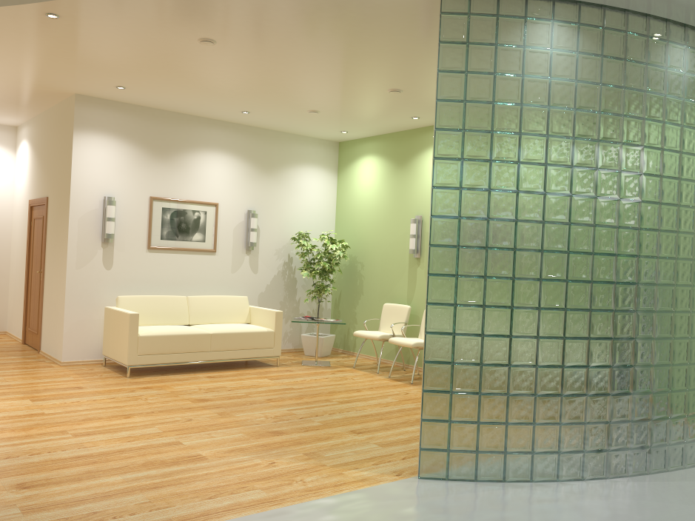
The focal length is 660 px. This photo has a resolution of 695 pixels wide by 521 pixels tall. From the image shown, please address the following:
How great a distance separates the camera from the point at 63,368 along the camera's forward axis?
25.7ft

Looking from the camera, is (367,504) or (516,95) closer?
(367,504)

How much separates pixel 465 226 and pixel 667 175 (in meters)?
1.65

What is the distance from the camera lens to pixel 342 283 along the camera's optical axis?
1038 cm

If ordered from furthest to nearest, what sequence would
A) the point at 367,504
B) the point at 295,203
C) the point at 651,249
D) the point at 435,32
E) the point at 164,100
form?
the point at 295,203, the point at 164,100, the point at 435,32, the point at 651,249, the point at 367,504

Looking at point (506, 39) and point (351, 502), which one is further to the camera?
point (506, 39)

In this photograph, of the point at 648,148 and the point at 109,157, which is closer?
the point at 648,148

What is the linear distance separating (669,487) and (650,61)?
3028 mm

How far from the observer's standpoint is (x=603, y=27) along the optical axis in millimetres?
4628

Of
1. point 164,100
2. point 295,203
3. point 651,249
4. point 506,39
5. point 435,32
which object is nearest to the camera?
point 506,39

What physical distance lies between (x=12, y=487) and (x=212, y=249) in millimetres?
5483

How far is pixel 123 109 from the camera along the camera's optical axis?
841 cm

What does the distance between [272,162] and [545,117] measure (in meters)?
5.85

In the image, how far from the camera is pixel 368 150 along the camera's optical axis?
9.98 metres

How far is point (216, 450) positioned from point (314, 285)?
18.3ft

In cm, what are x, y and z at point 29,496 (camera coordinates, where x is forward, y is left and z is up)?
(384, 186, -138)

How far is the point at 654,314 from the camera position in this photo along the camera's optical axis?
484cm

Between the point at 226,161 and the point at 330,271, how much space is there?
7.30 ft

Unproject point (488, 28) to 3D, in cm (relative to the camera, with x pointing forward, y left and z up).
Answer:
(450, -97, 159)

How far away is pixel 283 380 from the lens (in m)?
7.78

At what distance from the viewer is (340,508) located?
12.8 feet

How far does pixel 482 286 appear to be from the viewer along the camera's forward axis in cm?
450

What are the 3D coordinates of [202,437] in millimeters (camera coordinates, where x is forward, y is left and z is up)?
(5238, 1157, -1413)
